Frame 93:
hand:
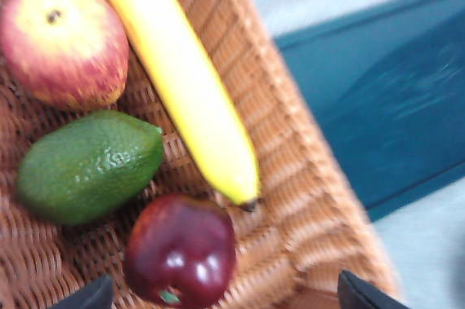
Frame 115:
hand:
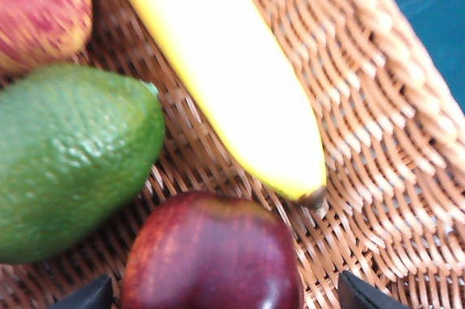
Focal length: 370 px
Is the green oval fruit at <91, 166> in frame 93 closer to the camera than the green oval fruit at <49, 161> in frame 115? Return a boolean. False
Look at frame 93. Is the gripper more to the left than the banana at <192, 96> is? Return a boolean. False
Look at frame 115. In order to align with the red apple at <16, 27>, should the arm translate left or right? Left
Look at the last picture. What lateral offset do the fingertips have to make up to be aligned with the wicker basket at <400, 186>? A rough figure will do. Right: 0.06 m
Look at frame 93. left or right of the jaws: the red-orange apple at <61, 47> Left
